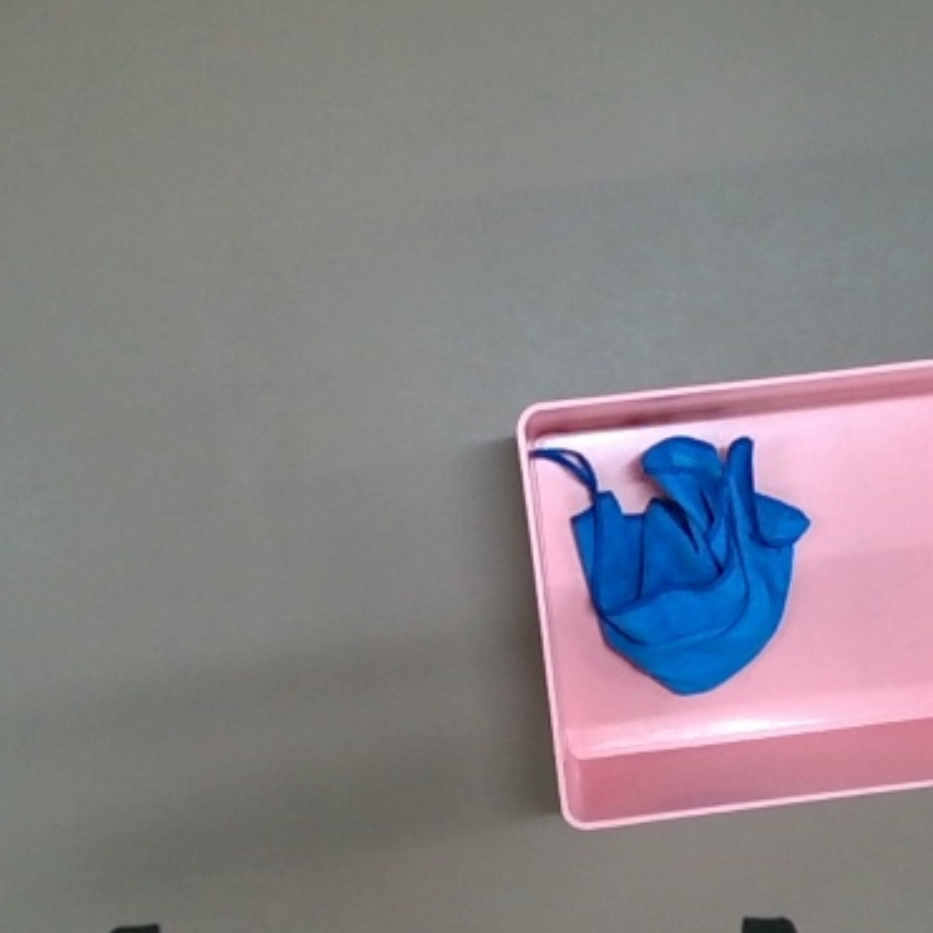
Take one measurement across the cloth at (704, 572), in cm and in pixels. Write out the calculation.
Actual span ≈ 15.7 cm
Endpoints: (657, 441), (741, 673)
Apparent span = √((741 - 657)² + (673 - 441)²) = 247 px
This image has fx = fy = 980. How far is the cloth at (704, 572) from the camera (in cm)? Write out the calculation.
Depth = focal length × actual span / apparent span = 980 × 15.7 / 247 = 62.3 cm
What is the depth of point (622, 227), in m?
0.611
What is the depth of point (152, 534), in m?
0.630
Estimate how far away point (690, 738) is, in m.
0.654
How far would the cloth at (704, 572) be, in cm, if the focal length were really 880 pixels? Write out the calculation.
Depth = focal length × actual span / apparent span = 880 × 15.7 / 247 = 55.9 cm
